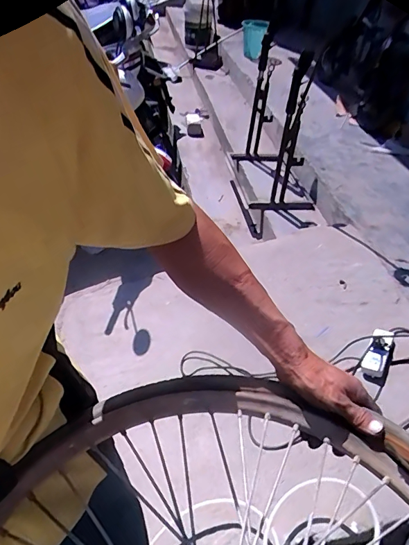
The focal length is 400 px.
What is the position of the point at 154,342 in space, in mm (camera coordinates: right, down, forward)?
(-182, 256, 1471)

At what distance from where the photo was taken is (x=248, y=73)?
2.555 metres

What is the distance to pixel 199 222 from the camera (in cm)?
48.6

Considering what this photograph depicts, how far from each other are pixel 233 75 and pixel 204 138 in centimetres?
60.8

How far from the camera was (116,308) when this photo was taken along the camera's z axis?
5.267 ft

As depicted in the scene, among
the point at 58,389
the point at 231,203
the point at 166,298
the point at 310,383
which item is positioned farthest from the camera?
the point at 231,203

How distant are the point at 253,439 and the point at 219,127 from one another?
5.905 feet

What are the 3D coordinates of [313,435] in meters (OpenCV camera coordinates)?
(0.139, 0.206, 0.508)

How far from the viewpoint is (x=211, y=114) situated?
2542 mm

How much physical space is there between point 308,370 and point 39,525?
0.346 meters

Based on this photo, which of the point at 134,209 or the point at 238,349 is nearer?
the point at 134,209

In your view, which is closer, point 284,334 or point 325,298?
point 284,334

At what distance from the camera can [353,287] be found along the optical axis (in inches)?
55.31

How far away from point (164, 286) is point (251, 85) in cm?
154.8

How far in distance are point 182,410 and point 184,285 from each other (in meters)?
0.159

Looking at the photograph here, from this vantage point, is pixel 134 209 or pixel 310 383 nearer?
pixel 134 209

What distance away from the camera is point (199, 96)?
272.4cm

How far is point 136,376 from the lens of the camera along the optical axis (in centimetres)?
139.8

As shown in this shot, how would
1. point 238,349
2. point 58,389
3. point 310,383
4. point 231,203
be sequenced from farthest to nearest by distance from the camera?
point 231,203, point 238,349, point 310,383, point 58,389

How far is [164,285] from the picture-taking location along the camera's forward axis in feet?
5.225

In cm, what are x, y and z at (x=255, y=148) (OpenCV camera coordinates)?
(25.9, -63.0, 203.5)

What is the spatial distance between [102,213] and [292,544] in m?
1.027

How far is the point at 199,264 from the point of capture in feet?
1.646
